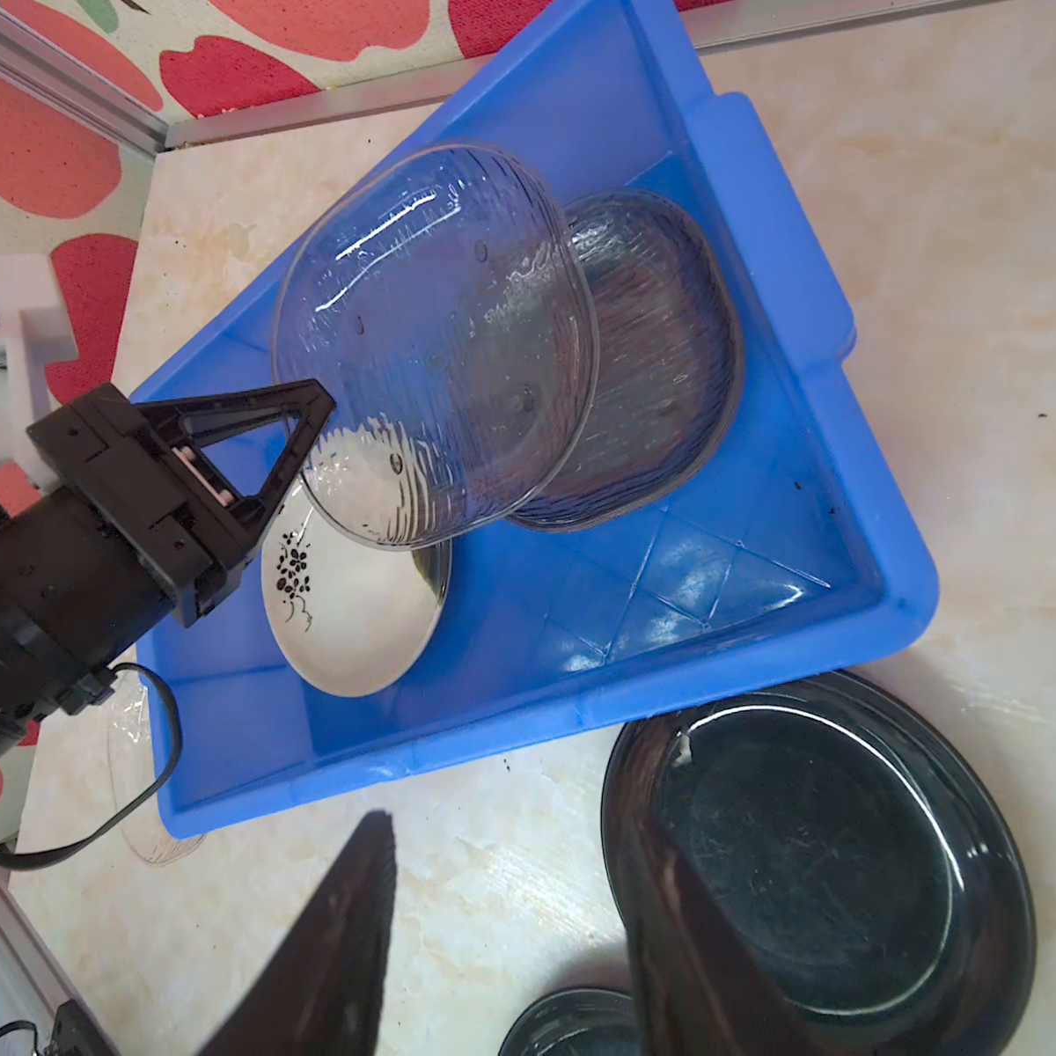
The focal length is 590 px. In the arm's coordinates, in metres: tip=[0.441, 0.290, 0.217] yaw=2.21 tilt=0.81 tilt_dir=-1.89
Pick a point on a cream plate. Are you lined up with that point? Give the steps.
Cream plate: pixel (352, 599)
Spot straight below the gripper: (731, 694)
Offset right in the picture ≈ -0.222 m
Offset up in the picture ≈ 0.042 m
Picture right, in the arm's axes = (cos(yaw), sin(yaw)) = (cos(2.21), sin(2.21)) = (-0.597, 0.803)
Picture up, in the arm's axes = (-sin(yaw), cos(yaw)) = (-0.803, -0.597)
Move = offset right × picture right + offset up × picture up = -0.222 × (-0.597, 0.803) + 0.042 × (-0.803, -0.597) = (0.099, -0.203) m
New position = tip + move = (0.441, 0.290) + (0.099, -0.203) = (0.540, 0.087) m
Length of the move = √(0.099² + (-0.203)²) = 0.226 m
Lined up (within 0.02 m)? 0.226 ≥ 0.02, so no
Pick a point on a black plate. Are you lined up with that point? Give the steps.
Black plate: pixel (839, 830)
Spot straight below the gripper: (731, 694)
Offset right in the picture ≈ 0.038 m
Offset up in the picture ≈ -0.047 m
Picture right, in the arm's axes = (cos(yaw), sin(yaw)) = (cos(2.21), sin(2.21)) = (-0.597, 0.803)
Picture up, in the arm's axes = (-sin(yaw), cos(yaw)) = (-0.803, -0.597)
Move = offset right × picture right + offset up × picture up = 0.038 × (-0.597, 0.803) + (-0.047) × (-0.803, -0.597) = (0.015, 0.059) m
New position = tip + move = (0.441, 0.290) + (0.015, 0.059) = (0.456, 0.349) m
Length of the move = √(0.015² + 0.059²) = 0.061 m
Lined up (within 0.02 m)? 0.061 ≥ 0.02, so no
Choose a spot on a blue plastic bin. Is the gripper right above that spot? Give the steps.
Blue plastic bin: pixel (763, 581)
Spot straight below the gripper: (731, 694)
Offset right in the picture ≈ 0.016 m
Offset up in the picture ≈ 0.045 m
Picture right, in the arm's axes = (cos(yaw), sin(yaw)) = (cos(2.21), sin(2.21)) = (-0.597, 0.803)
Picture up, in the arm's axes = (-sin(yaw), cos(yaw)) = (-0.803, -0.597)
Move = offset right × picture right + offset up × picture up = 0.016 × (-0.597, 0.803) + 0.045 × (-0.803, -0.597) = (-0.046, -0.014) m
New position = tip + move = (0.441, 0.290) + (-0.046, -0.014) = (0.395, 0.276) m
Length of the move = √((-0.046)² + (-0.014)²) = 0.048 m
Lined up (within 0.02 m)? 0.048 ≥ 0.02, so no
